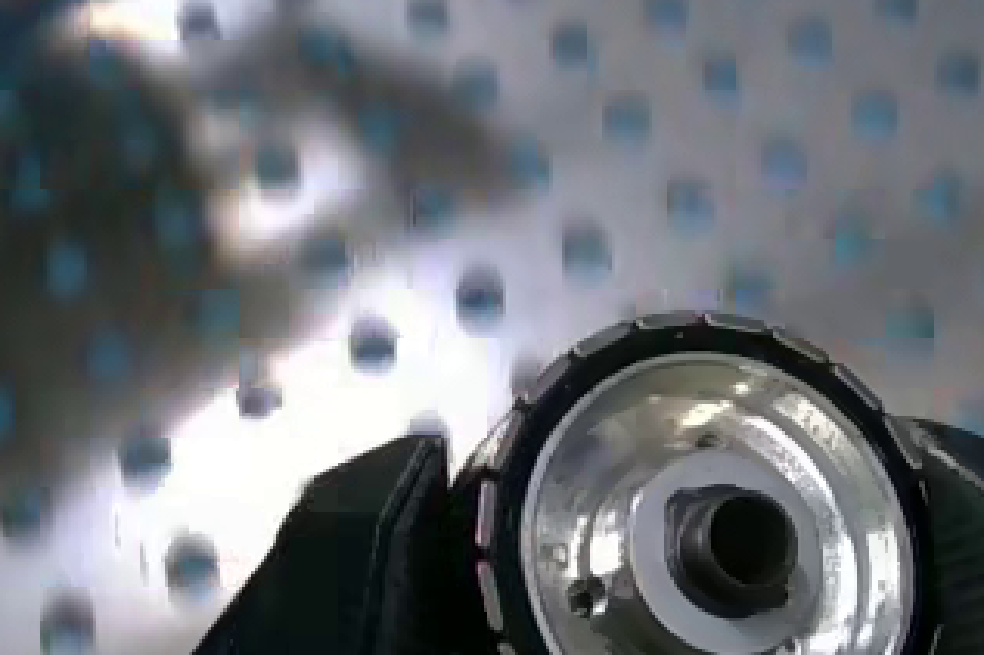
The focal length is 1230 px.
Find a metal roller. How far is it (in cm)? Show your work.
Position in the image: (709, 566)
Edge pixels: (471, 559), (927, 572)
Apparent size = sqrt((927 - 471)^2 + (572 - 559)^2) = 456 px
Real size ≈ 3.5 cm
Depth = focal length * real size / apparent size = 1230 * 3.5 / 456 = 9.4 cm
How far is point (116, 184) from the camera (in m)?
0.162
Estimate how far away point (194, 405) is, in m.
0.149
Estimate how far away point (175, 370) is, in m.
0.151
